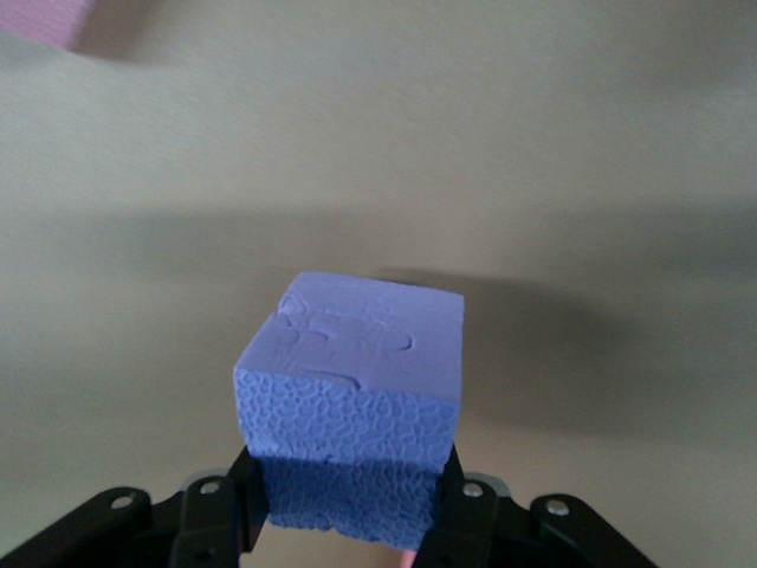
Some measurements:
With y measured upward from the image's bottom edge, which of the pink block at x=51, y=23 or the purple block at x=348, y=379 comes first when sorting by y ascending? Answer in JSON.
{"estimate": "the purple block"}

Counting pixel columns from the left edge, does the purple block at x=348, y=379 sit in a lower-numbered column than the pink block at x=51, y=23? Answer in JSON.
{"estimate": "no"}

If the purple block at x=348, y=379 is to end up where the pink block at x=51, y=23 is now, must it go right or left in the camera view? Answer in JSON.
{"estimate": "left"}

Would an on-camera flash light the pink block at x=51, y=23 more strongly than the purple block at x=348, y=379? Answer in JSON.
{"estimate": "no"}

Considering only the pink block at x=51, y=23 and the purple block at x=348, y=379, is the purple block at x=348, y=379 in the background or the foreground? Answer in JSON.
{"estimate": "the foreground"}

